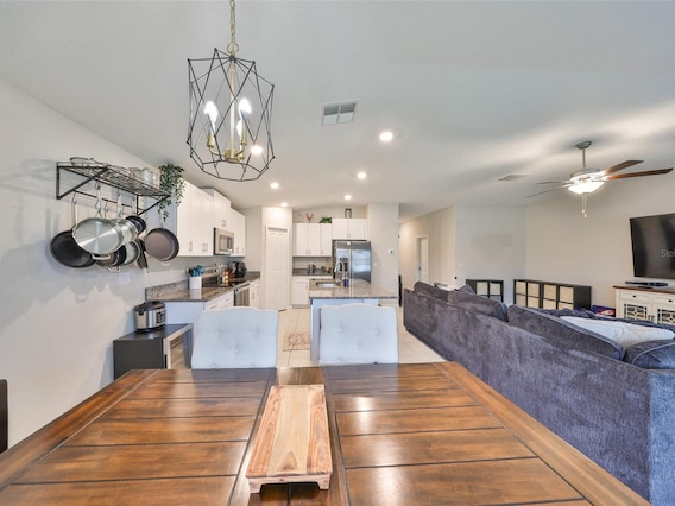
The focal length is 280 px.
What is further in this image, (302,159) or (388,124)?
(302,159)

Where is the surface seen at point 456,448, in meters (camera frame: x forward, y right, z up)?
(0.91, 0.37, -0.62)

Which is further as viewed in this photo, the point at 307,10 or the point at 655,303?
the point at 655,303

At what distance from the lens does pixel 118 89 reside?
1843 millimetres

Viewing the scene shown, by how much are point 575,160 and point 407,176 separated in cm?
224

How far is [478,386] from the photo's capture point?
1.35 meters

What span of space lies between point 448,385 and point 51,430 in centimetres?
158

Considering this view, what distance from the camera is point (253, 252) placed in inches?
248

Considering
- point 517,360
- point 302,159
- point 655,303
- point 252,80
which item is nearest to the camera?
point 252,80

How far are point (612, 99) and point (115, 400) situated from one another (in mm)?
3920

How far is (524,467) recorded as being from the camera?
833 millimetres

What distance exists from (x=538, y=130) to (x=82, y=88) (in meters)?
3.94

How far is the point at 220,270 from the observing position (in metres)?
5.18

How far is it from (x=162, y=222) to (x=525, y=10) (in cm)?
351

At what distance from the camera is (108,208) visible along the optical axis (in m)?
2.38

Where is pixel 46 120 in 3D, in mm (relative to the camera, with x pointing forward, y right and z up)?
(1883, -2104, 956)

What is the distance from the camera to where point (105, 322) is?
2.37 metres

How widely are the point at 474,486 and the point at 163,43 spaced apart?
2.36m

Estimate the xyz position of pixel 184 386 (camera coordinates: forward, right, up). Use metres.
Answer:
(1.26, -0.72, -0.63)

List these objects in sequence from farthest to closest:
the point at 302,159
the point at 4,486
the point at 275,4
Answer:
the point at 302,159 > the point at 275,4 > the point at 4,486

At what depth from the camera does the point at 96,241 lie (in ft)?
6.47

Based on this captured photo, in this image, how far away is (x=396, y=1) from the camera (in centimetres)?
138

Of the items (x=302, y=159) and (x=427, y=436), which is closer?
(x=427, y=436)
